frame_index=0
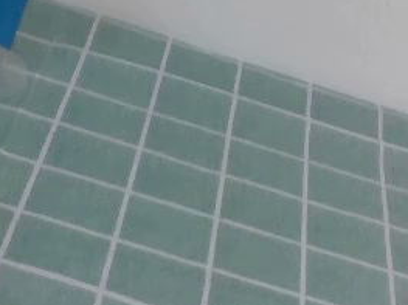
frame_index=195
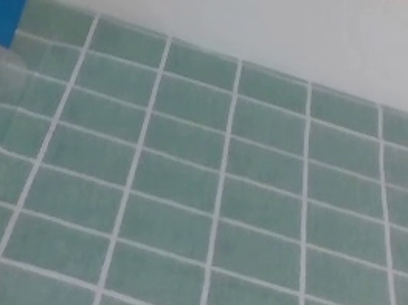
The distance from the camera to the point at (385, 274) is 51.1 cm.
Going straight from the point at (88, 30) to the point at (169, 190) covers 15.2 cm.
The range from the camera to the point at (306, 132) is 59.6 cm.
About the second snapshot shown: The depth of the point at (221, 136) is 56.3 cm.
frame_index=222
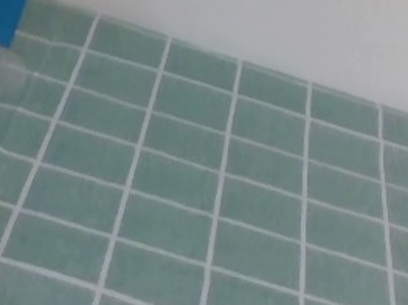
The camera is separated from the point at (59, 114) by 52.9 cm.
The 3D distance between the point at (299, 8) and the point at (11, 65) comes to 19.2 cm.
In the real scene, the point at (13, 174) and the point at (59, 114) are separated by 6.3 cm, point to point.
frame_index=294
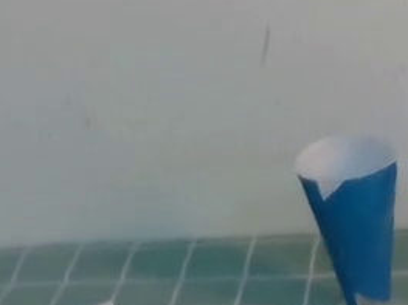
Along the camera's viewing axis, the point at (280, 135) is 67.5 cm out.
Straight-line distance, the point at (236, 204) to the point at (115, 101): 12.2 cm.
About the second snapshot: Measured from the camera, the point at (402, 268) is 52.0 cm away.
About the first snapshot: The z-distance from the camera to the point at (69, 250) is 44.8 cm.
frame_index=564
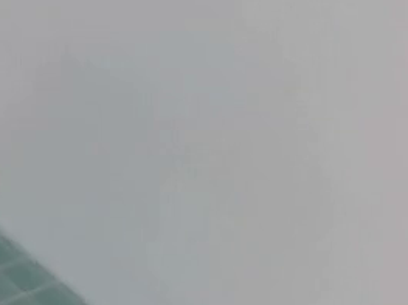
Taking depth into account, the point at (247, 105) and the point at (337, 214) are 11.6 cm apart.
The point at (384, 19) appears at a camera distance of 68.9 cm.
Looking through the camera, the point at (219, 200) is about 80.7 cm away.
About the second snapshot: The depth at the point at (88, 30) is 60.9 cm.
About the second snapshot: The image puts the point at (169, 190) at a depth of 50.8 cm.
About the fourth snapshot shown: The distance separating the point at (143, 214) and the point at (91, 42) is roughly 15.1 cm.
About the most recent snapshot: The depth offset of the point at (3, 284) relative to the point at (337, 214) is 16.8 cm.
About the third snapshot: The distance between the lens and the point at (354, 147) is 60.1 cm.
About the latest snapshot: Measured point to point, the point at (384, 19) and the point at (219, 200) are 21.3 cm apart.
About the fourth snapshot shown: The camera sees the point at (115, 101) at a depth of 68.7 cm.
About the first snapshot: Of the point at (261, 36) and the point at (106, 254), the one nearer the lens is the point at (106, 254).
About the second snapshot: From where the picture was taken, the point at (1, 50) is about 53.1 cm away.
